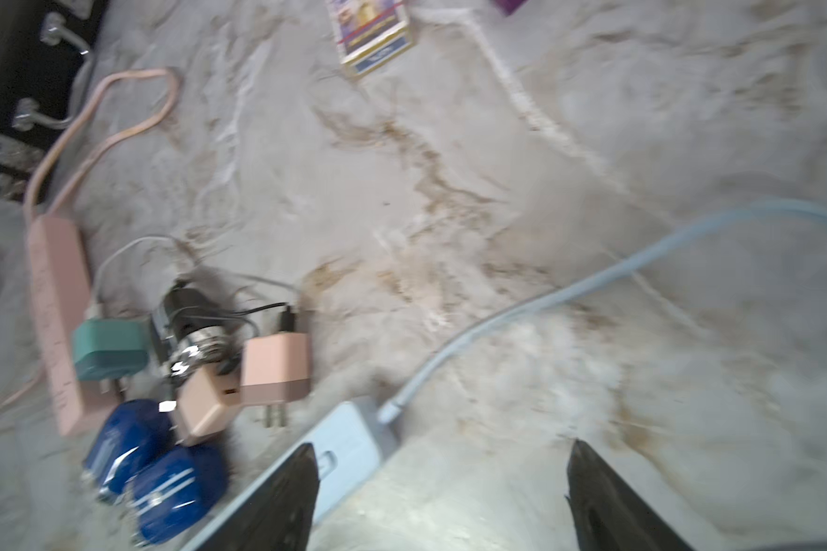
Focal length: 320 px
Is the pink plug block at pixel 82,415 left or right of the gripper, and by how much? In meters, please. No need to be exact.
Left: 0.32 m.
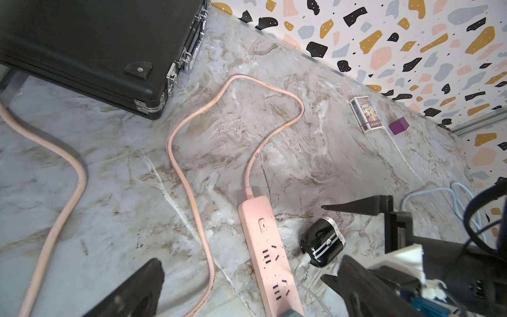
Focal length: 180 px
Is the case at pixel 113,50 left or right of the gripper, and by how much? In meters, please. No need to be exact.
Left: 0.16 m.
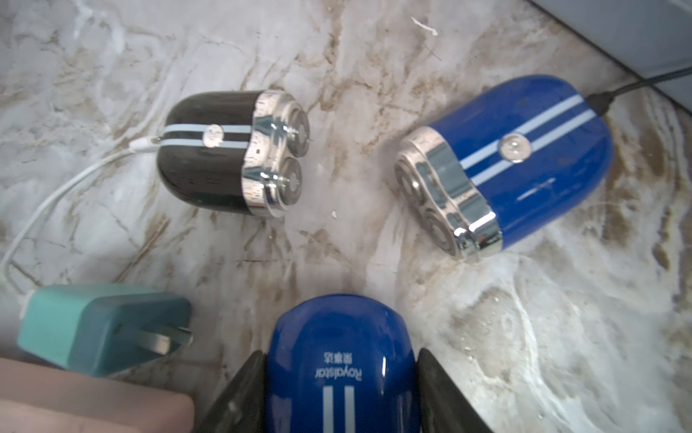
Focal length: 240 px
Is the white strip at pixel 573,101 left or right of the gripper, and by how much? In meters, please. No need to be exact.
Right: 0.08 m.
